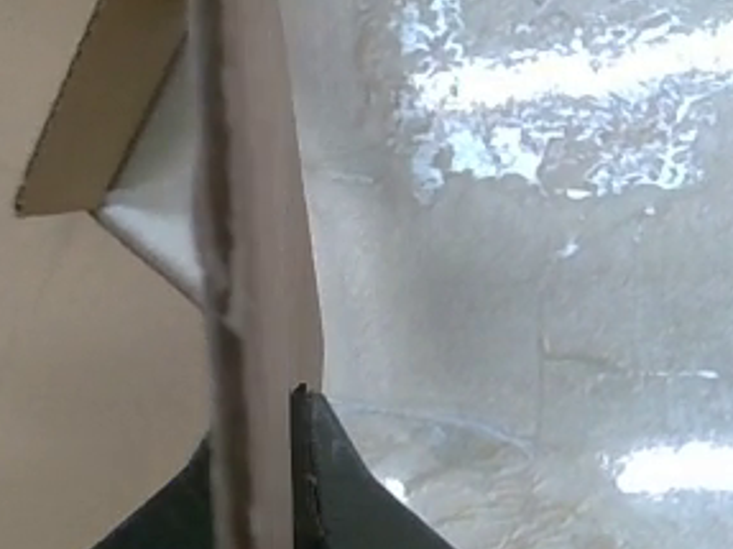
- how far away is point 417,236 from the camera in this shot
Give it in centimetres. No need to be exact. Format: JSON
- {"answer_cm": 24}
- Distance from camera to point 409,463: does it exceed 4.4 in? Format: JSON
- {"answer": true}
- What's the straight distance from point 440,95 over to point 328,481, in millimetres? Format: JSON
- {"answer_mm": 147}
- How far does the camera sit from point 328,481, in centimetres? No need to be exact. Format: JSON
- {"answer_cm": 10}
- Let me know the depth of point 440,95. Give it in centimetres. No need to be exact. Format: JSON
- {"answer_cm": 24}
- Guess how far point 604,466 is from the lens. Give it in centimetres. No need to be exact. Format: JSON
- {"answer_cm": 24}
